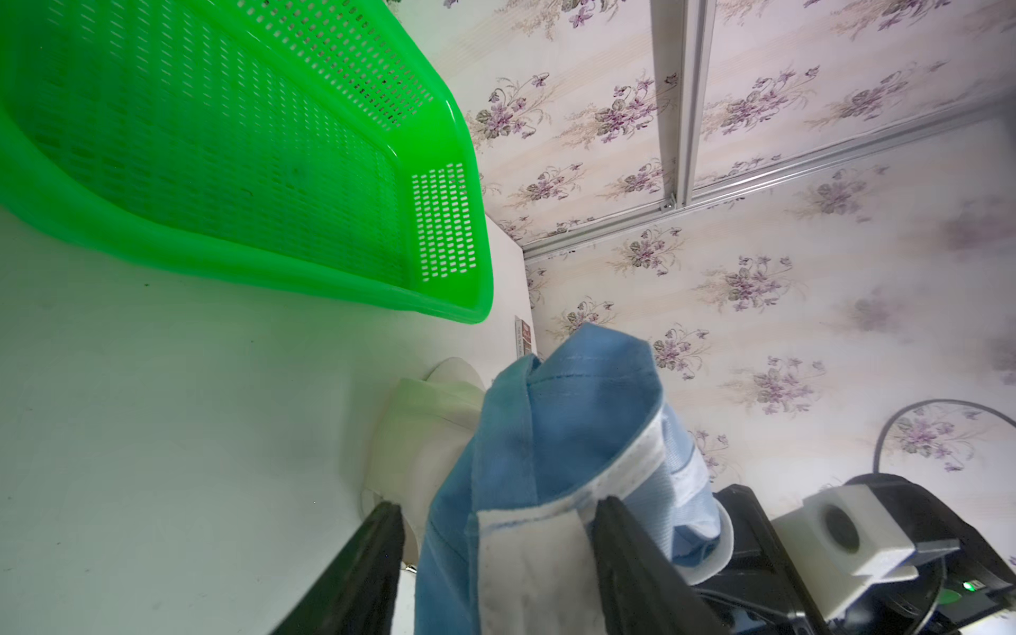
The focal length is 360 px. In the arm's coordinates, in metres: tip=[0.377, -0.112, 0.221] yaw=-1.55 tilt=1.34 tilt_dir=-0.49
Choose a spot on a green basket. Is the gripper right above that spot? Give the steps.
Green basket: pixel (245, 142)
Going straight down, the gripper lands at: (110, 530)
Gap right in the picture ≈ -0.031 m, ignoring height (the point only appears right of the landing spot because of the viewpoint)
Gap up in the picture ≈ 0.242 m
Picture right, in the arm's axes = (cos(yaw), sin(yaw)) = (cos(-1.55), sin(-1.55)) = (0.021, -1.000)
Picture up, in the arm's axes = (-sin(yaw), cos(yaw)) = (1.000, 0.021)
Move = gap right * picture right + gap up * picture up = -0.031 * (0.021, -1.000) + 0.242 * (1.000, 0.021) = (0.241, 0.036) m
Target = tip + move = (0.377, -0.112) + (0.241, 0.036) = (0.618, -0.076) m
Distance to move = sqrt(0.241^2 + 0.036^2) = 0.244 m
Lined up (within 0.02 m)? 0.244 >= 0.02, so no
